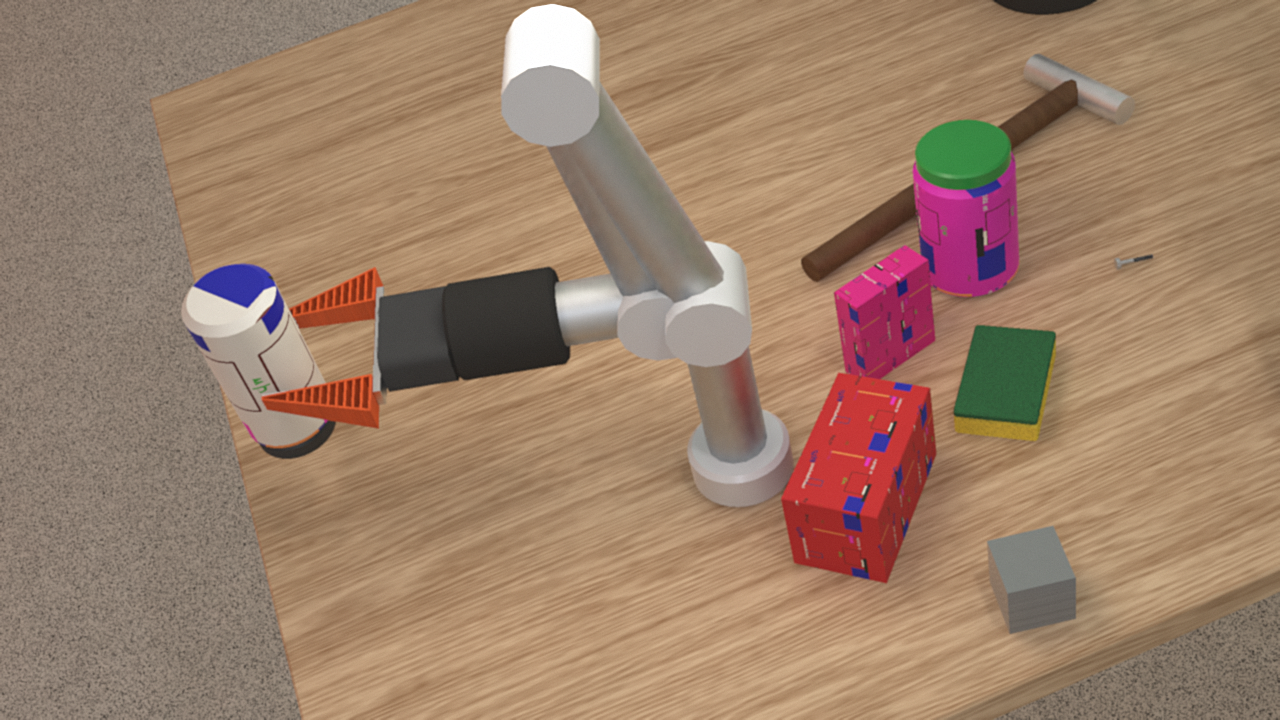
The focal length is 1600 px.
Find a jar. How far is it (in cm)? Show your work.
Pixel: (967, 207)
Edge pixels: (962, 120), (970, 296)
Span in pixels = sqrt((970 - 962)**2 + (296 - 120)**2) = 176 px
Physical span ~ 14.4 cm
Depth = focal length * physical span / span in pixels = 1600 * 14.4 / 176 = 130.9 cm
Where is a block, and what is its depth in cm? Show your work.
Pixel: (1032, 579)
Edge pixels: (1022, 533), (1043, 625)
Span in pixels = sqrt((1043 - 1022)**2 + (625 - 533)**2) = 94 px
Physical span ~ 6.3 cm
Depth = focal length * physical span / span in pixels = 1600 * 6.3 / 94 = 107.2 cm
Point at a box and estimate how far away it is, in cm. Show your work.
Pixel: (860, 477)
Edge pixels: (823, 569), (895, 382)
Span in pixels = sqrt((895 - 823)**2 + (569 - 382)**2) = 200 px
Physical span ~ 14.6 cm
Depth = focal length * physical span / span in pixels = 1600 * 14.6 / 200 = 116.8 cm
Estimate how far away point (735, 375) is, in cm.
113.8
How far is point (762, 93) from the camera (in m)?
1.585
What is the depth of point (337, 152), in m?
1.656
